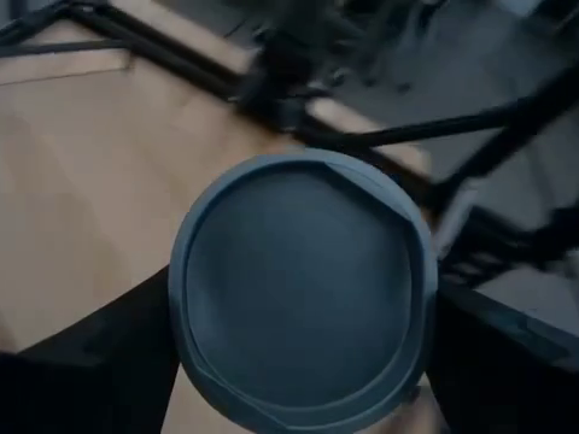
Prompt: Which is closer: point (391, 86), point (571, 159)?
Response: point (391, 86)

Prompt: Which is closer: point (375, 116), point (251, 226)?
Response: point (251, 226)

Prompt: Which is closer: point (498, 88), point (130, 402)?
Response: point (130, 402)

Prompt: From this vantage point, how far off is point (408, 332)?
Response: 9 cm

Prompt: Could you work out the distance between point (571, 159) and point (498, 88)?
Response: 85 cm

